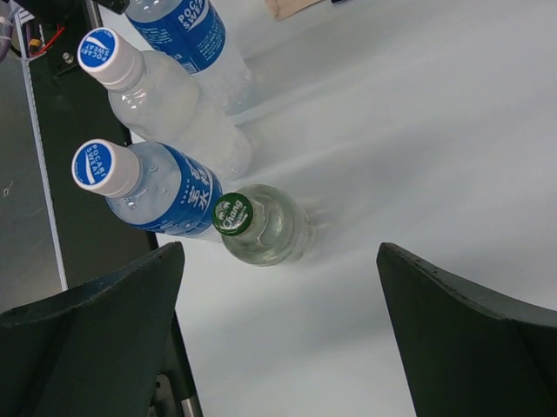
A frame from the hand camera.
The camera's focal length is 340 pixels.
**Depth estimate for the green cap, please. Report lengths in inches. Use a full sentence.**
In this image, the depth of the green cap is roughly 8.1 inches.

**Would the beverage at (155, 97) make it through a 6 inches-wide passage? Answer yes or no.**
Yes.

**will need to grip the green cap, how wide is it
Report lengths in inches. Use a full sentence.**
The real-world width of the green cap is close to 1.0 inches.

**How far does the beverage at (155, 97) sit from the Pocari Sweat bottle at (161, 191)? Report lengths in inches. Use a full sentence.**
The distance separating the Pocari Sweat bottle at (161, 191) and the beverage at (155, 97) is roughly 2.7 inches.

